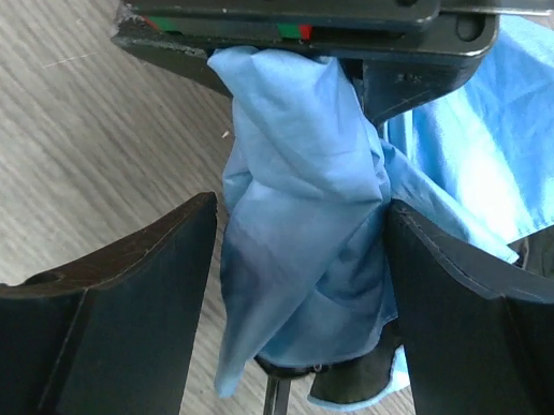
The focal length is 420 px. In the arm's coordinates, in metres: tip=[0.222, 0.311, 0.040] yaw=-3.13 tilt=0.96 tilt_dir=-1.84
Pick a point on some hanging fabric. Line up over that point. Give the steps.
Hanging fabric: at (305, 211)
Where the gripper would land: (298, 207)
Error right in the image ≈ -0.008 m
Error up in the image ≈ 0.001 m
Image right, in the arm's axes = (cos(yaw), sin(yaw)) = (cos(-3.13), sin(-3.13)) = (-1.000, -0.012)
Image up, in the arm's axes = (-sin(yaw), cos(yaw)) = (0.012, -1.000)
Move = error right * image right + error up * image up = -0.008 * (-1.000, -0.012) + 0.001 * (0.012, -1.000) = (0.008, -0.001) m
New position = tip + move = (0.222, 0.311) + (0.008, -0.001) = (0.230, 0.310) m
Distance to move = sqrt(0.008^2 + (-0.001)^2) = 0.008 m
Lined up already (within 0.02 m)? 0.008 < 0.02, so yes
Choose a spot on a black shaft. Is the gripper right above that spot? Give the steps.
Black shaft: at (276, 399)
Where the gripper would land: (298, 207)
Error right in the image ≈ -0.004 m
Error up in the image ≈ -0.072 m
Image right, in the arm's axes = (cos(yaw), sin(yaw)) = (cos(-3.13), sin(-3.13)) = (-1.000, -0.012)
Image up, in the arm's axes = (-sin(yaw), cos(yaw)) = (0.012, -1.000)
Move = error right * image right + error up * image up = -0.004 * (-1.000, -0.012) + (-0.072) * (0.012, -1.000) = (0.003, 0.072) m
New position = tip + move = (0.222, 0.311) + (0.003, 0.072) = (0.225, 0.383) m
Distance to move = sqrt(0.003^2 + 0.072^2) = 0.072 m
Lined up (within 0.02 m)? 0.072 >= 0.02, so no
